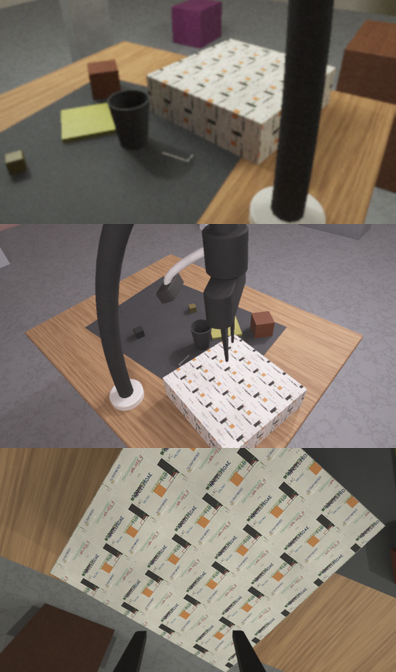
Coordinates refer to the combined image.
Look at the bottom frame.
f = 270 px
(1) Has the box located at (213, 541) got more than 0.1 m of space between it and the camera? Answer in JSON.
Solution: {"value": true}
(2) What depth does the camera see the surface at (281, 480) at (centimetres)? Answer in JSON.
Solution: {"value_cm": 25.2}
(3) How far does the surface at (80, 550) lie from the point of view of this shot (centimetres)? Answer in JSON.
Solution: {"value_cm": 28.2}
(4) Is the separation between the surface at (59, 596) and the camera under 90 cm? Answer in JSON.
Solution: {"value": false}
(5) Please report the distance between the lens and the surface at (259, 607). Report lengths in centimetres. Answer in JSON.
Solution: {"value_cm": 31.2}
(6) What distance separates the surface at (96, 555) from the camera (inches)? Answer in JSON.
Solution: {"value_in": 11.2}
